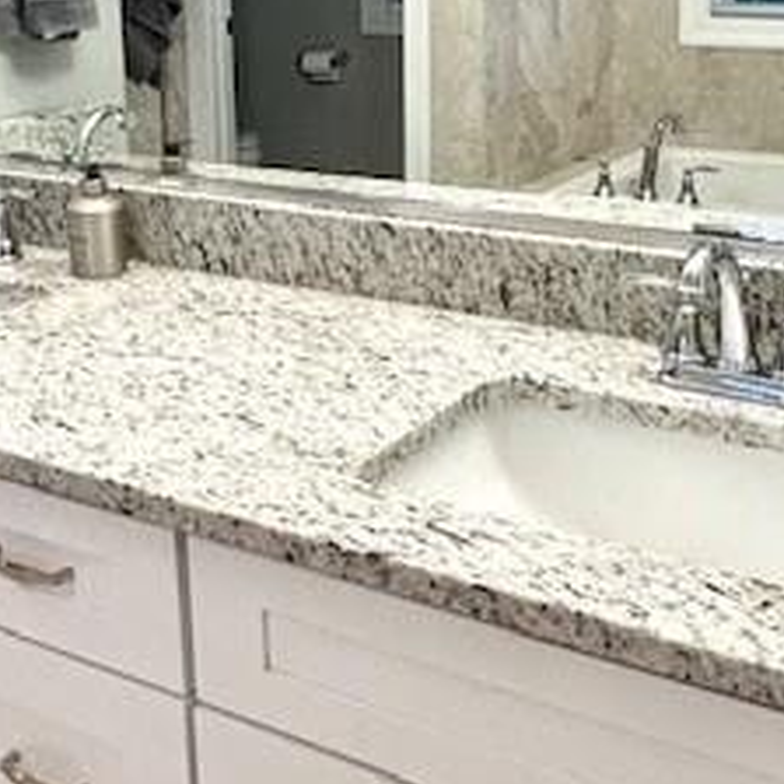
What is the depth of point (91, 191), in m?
1.771
